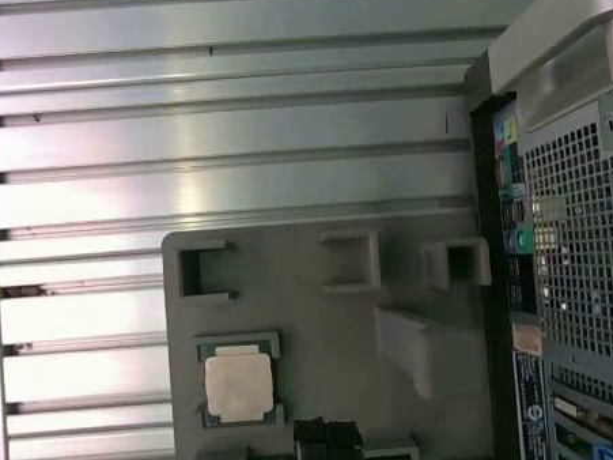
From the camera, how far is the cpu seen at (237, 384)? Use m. 0.344 metres
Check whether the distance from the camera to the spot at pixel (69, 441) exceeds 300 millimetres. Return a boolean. true
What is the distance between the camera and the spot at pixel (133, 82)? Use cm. 37.3 centimetres
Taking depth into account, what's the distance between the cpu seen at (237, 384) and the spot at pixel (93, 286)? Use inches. 4.8 inches
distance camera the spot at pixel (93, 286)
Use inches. 14.4 inches
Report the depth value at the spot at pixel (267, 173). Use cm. 37.4 centimetres
